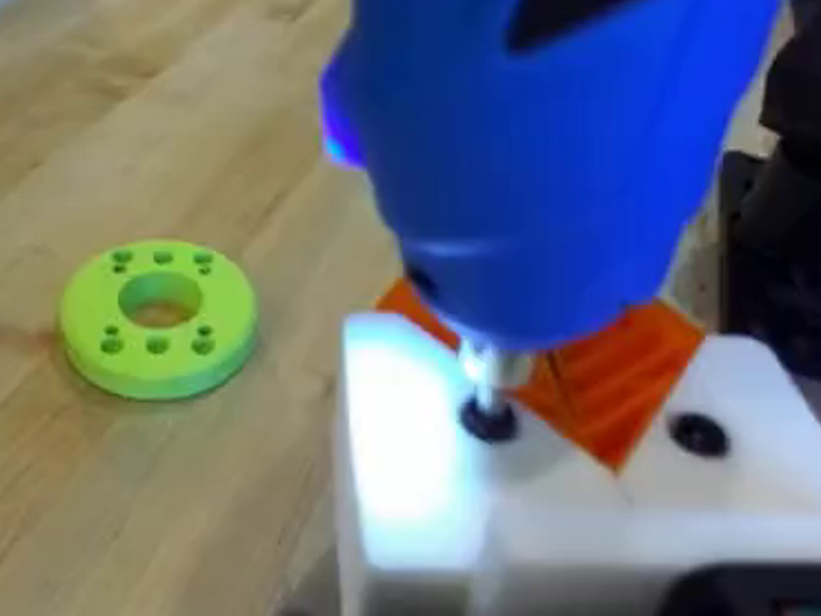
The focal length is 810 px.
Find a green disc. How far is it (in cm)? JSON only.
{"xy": [159, 301], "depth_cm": 38.8}
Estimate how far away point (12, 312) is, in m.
0.380
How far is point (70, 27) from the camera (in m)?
0.611
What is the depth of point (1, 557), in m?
0.287
